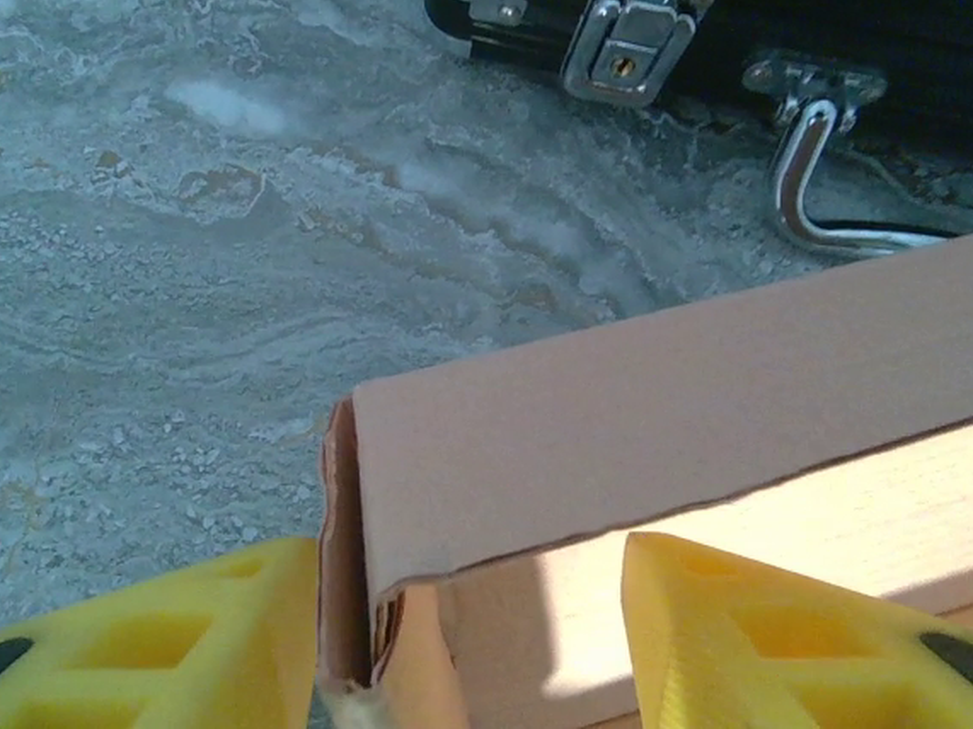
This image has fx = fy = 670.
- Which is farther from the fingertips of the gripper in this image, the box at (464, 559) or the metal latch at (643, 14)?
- the metal latch
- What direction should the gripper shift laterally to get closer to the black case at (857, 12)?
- right
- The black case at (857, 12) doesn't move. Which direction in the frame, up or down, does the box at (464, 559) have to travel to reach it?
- up
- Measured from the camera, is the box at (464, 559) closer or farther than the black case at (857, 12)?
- closer
